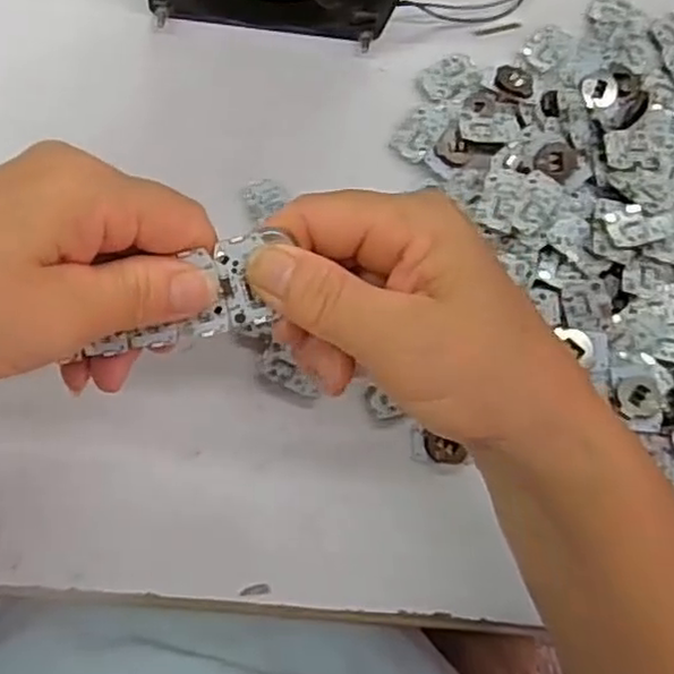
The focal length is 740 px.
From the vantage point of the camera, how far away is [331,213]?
0.799 ft

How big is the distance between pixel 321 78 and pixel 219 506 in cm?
21.5

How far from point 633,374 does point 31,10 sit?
1.117ft

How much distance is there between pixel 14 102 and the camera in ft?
1.10

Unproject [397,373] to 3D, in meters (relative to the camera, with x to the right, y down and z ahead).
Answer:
(0.016, 0.010, 0.230)

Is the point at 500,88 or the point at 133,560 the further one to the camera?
the point at 500,88

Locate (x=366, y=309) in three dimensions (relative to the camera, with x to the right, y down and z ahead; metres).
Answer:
(0.008, -0.009, 0.233)

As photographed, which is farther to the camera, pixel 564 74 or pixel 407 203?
pixel 564 74

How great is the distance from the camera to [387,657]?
0.38 meters

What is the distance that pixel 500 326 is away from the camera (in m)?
0.23

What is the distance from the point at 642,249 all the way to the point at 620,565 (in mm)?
153

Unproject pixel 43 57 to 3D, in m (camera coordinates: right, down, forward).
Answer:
(-0.148, -0.142, 0.344)

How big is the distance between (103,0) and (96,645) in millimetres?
307

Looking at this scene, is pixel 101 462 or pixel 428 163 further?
pixel 428 163

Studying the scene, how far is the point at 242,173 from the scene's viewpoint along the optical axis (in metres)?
0.36

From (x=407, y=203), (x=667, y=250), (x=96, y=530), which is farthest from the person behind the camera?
(x=667, y=250)

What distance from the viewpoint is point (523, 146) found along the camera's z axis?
0.37 meters

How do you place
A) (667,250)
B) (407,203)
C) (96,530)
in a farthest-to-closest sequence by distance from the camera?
(667,250)
(96,530)
(407,203)

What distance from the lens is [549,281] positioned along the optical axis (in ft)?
1.21

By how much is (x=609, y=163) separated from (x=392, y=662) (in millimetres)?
252

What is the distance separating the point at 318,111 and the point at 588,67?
13.8 cm

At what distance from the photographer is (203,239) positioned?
237 mm

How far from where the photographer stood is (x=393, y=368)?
230mm
